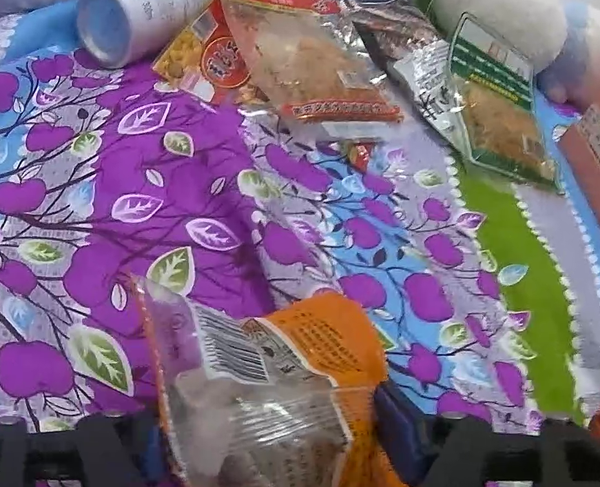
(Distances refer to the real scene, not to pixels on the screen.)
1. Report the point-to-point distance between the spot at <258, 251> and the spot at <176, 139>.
0.071 m
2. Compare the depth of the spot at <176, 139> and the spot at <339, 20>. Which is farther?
the spot at <339, 20>
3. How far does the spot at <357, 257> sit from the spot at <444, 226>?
0.076 m
